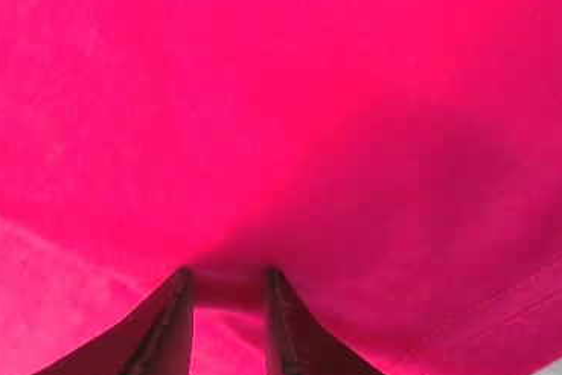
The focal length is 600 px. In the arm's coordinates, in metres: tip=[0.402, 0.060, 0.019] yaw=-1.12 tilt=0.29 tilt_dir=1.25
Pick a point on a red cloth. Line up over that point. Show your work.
Red cloth: at (51, 78)
Going straight down, the gripper lands at: (229, 279)
Error right in the picture ≈ -0.037 m
Error up in the picture ≈ 0.051 m
Picture right, in the arm's axes = (cos(yaw), sin(yaw)) = (cos(-1.12), sin(-1.12)) = (0.436, -0.900)
Picture up, in the arm's axes = (-sin(yaw), cos(yaw)) = (0.900, 0.436)
Move = error right · picture right + error up · picture up = -0.037 · (0.436, -0.900) + 0.051 · (0.900, 0.436) = (0.030, 0.056) m
Target = tip + move = (0.402, 0.060) + (0.030, 0.056) = (0.432, 0.116) m
Length of the move = √(0.030² + 0.056²) = 0.064 m
Lined up already (within 0.02 m)? 0.064 ≥ 0.02, so no
